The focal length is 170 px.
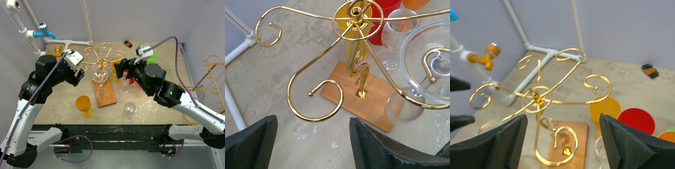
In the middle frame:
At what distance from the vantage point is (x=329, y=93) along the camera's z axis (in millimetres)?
483

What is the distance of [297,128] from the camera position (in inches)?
19.03

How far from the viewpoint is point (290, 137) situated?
1.570ft

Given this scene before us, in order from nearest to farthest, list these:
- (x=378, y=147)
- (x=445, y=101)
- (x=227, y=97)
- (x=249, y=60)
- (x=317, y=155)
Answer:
1. (x=378, y=147)
2. (x=445, y=101)
3. (x=317, y=155)
4. (x=227, y=97)
5. (x=249, y=60)

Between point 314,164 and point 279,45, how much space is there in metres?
0.415

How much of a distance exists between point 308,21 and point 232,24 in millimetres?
265

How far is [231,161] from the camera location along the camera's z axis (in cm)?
6.8

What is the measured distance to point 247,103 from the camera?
0.534 metres

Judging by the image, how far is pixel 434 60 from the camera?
0.138 m

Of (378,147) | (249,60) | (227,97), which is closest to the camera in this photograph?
(378,147)

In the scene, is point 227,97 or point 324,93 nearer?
point 324,93

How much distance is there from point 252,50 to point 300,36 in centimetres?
19.5

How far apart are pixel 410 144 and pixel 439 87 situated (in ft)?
1.138

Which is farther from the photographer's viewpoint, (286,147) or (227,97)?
(227,97)

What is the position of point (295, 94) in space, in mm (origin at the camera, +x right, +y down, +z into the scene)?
(-134, 32, 518)

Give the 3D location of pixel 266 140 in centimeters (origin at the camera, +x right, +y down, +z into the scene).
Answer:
(-5.1, 4.0, 11.3)

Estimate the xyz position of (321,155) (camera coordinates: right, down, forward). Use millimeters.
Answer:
(-47, 195, 452)

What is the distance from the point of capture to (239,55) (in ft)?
1.972

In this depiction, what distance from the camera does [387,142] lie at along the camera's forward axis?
84mm

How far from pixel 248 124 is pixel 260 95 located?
101 millimetres

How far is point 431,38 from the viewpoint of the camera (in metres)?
0.143

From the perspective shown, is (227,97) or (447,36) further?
(227,97)

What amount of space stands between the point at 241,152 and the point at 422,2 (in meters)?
0.475
